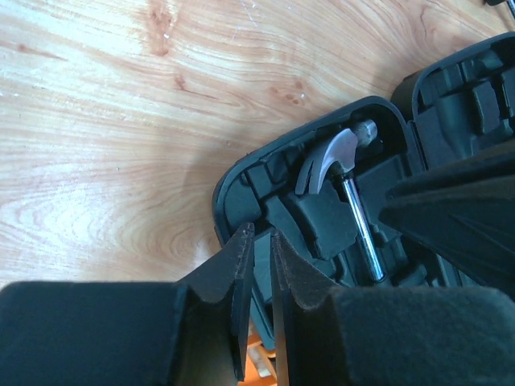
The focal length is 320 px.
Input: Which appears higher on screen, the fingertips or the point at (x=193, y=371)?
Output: In the photo, the fingertips appear higher than the point at (x=193, y=371).
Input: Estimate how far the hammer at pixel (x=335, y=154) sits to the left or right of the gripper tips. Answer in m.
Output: Around 0.043 m to the right.
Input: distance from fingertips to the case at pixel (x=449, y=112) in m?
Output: That's about 0.201 m.
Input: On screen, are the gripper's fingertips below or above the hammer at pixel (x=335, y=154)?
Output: The gripper's fingertips appear below the hammer at pixel (x=335, y=154) in the image.
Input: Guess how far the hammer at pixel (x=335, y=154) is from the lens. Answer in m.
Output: The camera is 0.187 m from the hammer at pixel (x=335, y=154).
